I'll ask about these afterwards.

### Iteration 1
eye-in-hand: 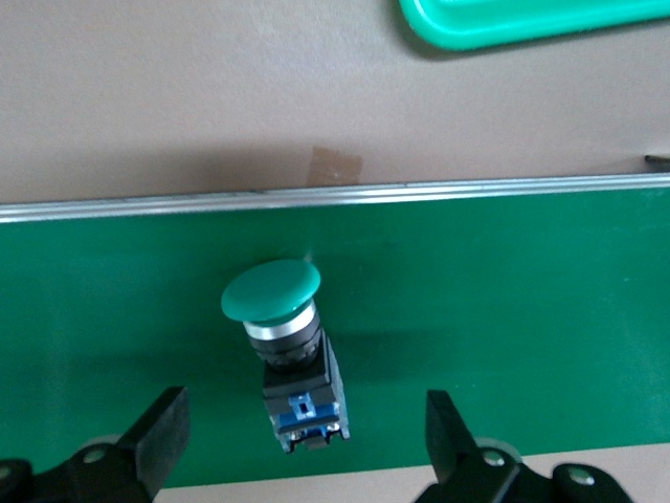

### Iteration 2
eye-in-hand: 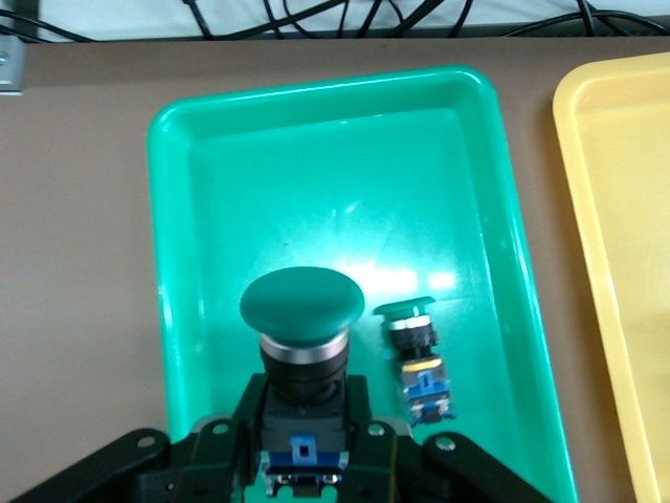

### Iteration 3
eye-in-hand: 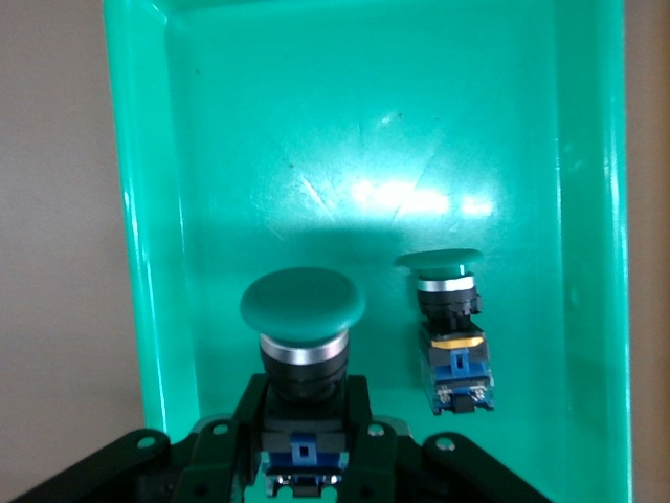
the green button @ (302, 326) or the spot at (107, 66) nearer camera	green button @ (302, 326)
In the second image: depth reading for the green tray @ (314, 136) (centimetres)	31
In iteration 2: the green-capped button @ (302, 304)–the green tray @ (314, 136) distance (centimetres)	21
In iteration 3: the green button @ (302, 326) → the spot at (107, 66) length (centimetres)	21
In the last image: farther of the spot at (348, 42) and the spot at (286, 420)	spot at (348, 42)
